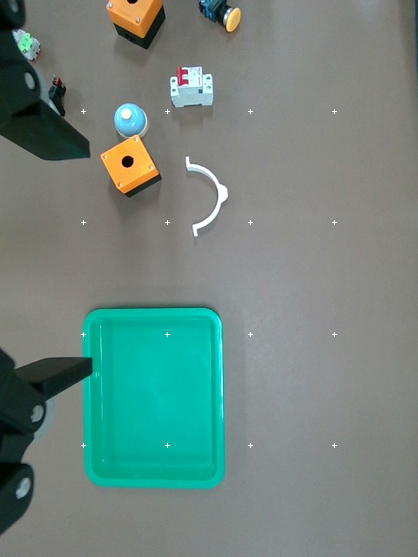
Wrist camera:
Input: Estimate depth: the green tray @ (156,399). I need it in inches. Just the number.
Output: 25.3
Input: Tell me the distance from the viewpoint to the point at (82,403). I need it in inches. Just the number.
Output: 25.7
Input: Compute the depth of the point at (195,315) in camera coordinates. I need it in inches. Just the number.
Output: 24.4
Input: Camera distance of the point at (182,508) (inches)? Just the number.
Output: 25.0
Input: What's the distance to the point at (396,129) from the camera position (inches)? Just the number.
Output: 24.5
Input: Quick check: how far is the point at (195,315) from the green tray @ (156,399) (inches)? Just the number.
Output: 7.1
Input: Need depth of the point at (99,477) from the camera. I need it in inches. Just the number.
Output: 24.5
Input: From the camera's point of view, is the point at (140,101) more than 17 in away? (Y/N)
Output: Y
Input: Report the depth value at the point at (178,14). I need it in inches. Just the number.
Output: 25.9
